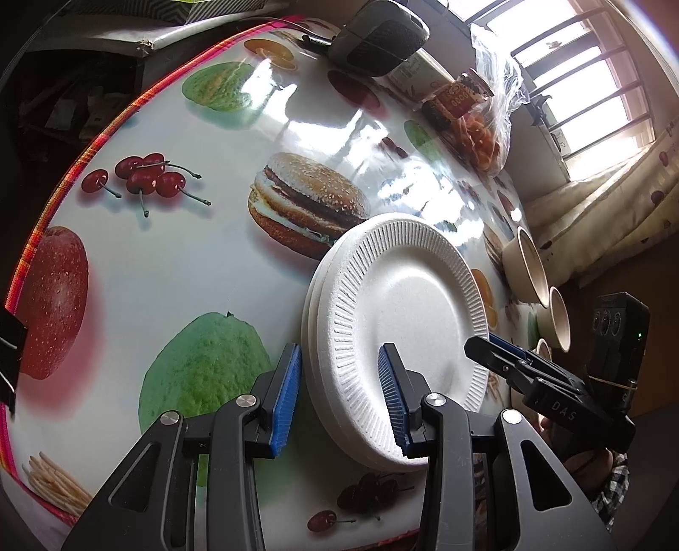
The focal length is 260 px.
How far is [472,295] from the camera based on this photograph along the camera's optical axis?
20.2cm

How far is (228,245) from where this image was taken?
0.434 ft

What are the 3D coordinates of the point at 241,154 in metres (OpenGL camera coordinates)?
(-0.065, 0.087, -0.151)

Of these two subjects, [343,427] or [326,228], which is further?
[326,228]

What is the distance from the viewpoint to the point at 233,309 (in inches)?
4.93

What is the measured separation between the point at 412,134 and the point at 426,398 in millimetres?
346

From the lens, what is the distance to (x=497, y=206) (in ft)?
1.44

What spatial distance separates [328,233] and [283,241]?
35 mm

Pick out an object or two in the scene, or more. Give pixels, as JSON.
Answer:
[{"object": "bowls", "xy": [531, 267]}]

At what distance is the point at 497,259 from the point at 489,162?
23.3 cm

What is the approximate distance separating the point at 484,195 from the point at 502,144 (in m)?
0.15

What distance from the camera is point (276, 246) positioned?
0.490 feet

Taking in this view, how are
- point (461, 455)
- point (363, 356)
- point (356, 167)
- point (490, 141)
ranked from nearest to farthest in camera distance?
point (461, 455), point (363, 356), point (356, 167), point (490, 141)

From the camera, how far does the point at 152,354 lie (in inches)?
3.79

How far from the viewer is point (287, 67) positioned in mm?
209

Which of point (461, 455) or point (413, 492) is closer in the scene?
point (461, 455)

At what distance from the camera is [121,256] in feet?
0.32

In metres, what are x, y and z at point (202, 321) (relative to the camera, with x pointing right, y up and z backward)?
(-0.066, -0.018, -0.115)
